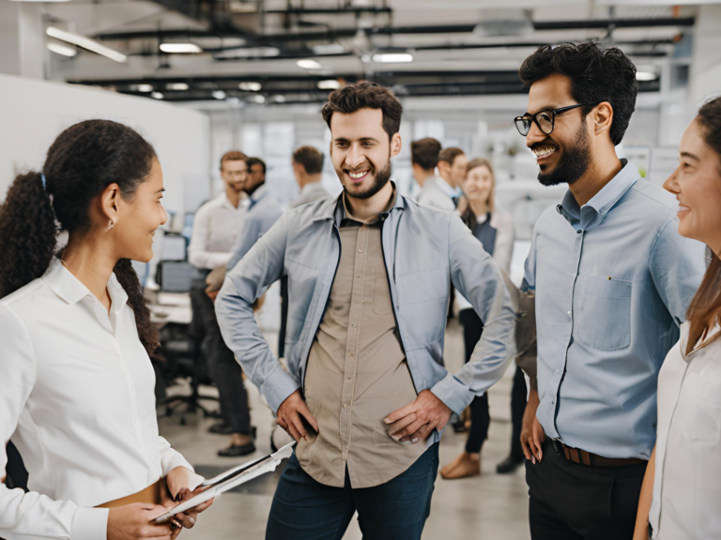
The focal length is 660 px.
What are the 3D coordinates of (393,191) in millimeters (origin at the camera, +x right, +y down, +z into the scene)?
(101, -242, 2058)

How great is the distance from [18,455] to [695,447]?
1.37 meters

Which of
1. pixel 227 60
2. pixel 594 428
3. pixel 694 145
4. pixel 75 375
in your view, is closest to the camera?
pixel 75 375

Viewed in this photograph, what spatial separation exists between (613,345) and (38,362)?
1319 millimetres

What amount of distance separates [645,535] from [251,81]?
11896 mm

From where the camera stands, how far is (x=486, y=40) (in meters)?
10.5

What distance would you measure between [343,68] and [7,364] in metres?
12.2

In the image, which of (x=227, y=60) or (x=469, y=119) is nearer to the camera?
(x=227, y=60)

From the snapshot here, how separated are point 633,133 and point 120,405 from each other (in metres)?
15.4

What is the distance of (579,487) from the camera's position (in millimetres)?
1712

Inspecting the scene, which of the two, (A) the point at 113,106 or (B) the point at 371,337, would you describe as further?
(A) the point at 113,106

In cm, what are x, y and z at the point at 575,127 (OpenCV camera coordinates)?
(55, -37, 174)

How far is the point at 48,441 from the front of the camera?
3.70ft

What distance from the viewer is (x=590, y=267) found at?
1756 mm

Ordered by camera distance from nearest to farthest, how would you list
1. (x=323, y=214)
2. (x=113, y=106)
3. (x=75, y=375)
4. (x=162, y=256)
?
(x=75, y=375) → (x=323, y=214) → (x=162, y=256) → (x=113, y=106)

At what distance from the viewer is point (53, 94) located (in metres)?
6.68

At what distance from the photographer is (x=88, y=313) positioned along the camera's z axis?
1.22m

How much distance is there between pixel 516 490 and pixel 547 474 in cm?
249

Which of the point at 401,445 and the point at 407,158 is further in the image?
the point at 407,158

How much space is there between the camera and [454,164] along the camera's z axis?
5251 mm

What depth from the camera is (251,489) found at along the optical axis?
13.1 feet

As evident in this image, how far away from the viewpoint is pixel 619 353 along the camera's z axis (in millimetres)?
1681

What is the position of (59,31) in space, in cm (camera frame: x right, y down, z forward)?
(-402, -319, 859)
